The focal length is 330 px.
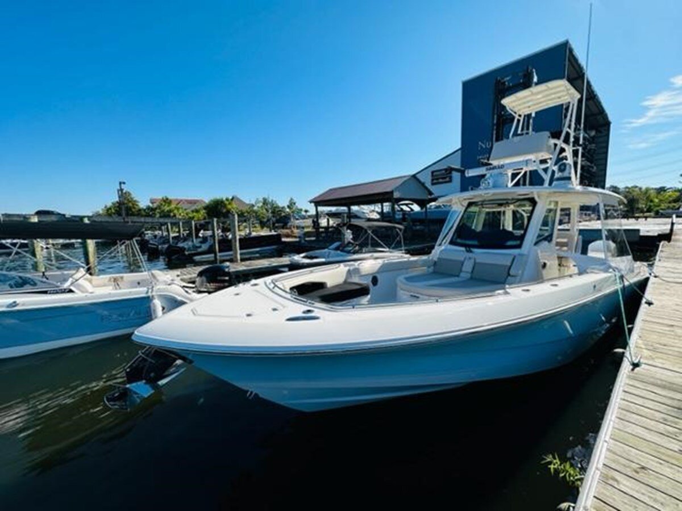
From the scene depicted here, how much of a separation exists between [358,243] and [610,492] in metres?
9.01

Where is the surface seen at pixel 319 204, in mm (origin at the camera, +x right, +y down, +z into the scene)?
(-1553, -3748, 23703)

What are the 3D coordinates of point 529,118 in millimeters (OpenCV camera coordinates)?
(3794, -2756, 6531)

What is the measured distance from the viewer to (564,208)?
5312 mm

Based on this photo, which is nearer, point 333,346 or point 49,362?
point 333,346

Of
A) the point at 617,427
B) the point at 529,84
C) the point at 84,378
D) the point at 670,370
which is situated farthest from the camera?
the point at 529,84

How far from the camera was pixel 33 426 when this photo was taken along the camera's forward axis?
13.2 feet

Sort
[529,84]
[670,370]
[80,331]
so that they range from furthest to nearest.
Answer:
[529,84] → [80,331] → [670,370]

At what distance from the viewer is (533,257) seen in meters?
4.38

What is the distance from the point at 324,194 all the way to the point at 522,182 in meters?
18.2

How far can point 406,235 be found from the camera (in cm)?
2089

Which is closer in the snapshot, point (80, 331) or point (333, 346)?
point (333, 346)

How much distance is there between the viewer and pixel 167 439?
143 inches

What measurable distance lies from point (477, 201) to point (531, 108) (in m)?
2.39

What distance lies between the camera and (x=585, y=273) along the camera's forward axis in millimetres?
4383

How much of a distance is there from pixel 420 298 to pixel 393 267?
1.25 meters

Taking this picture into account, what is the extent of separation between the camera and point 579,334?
4.14 meters

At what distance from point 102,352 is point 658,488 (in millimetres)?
7598

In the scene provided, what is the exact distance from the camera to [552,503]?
265 centimetres

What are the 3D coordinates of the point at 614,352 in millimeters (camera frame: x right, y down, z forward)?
(3151, 1118, 3754)

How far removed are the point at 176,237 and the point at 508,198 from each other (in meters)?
30.3

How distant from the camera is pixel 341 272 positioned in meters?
5.10

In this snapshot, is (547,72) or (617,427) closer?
(617,427)
